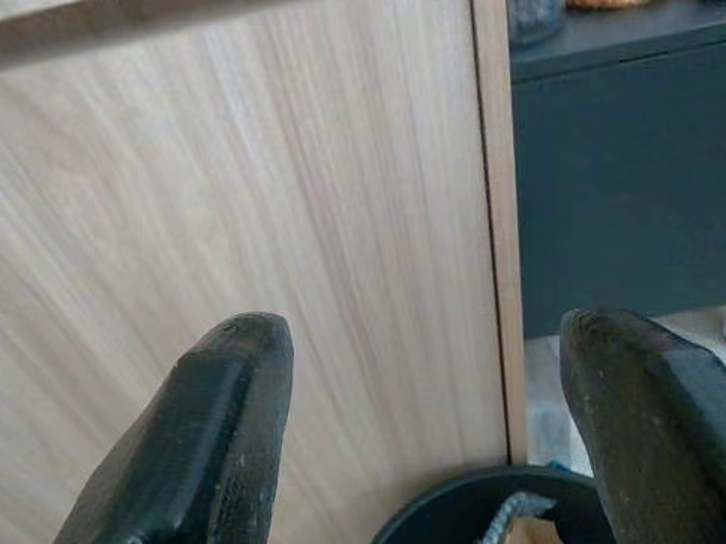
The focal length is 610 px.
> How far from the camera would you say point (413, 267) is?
Roughly 39.7 centimeters
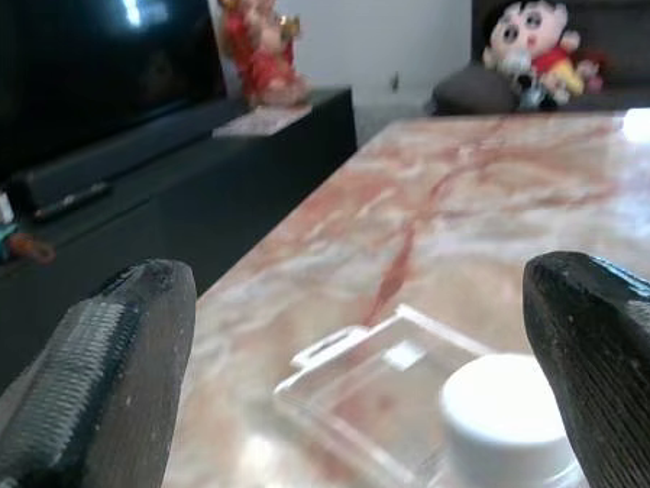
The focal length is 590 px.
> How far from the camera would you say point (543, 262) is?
Roughly 9.4 centimeters
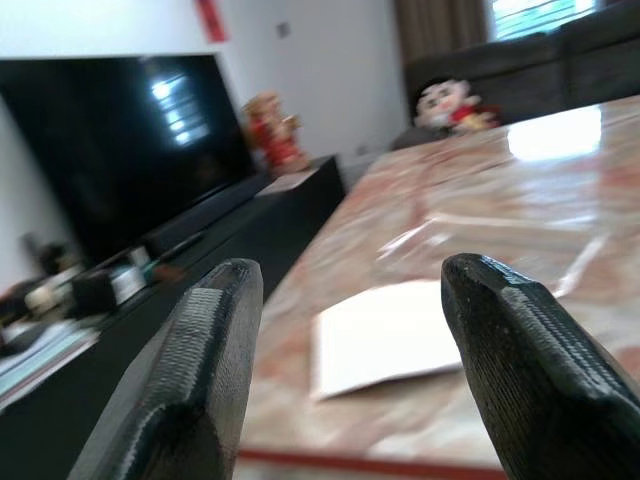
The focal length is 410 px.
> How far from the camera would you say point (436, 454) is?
Roughly 21.7 centimeters
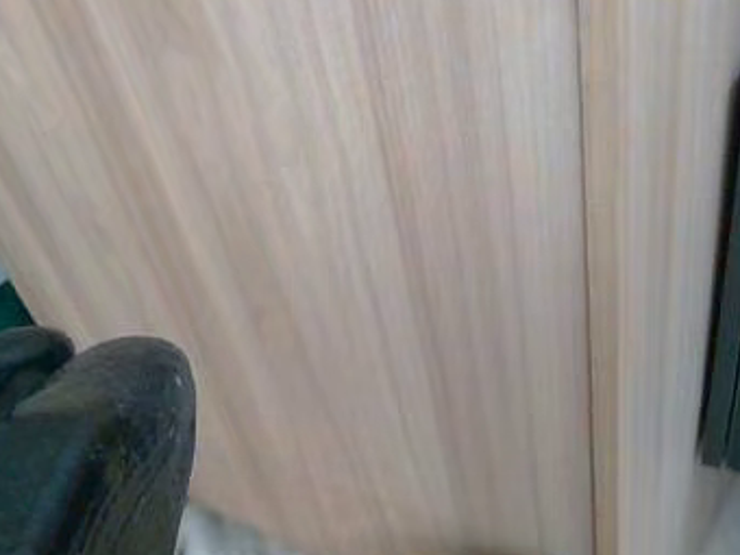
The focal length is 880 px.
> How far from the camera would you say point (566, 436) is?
Roughly 49.5 centimeters
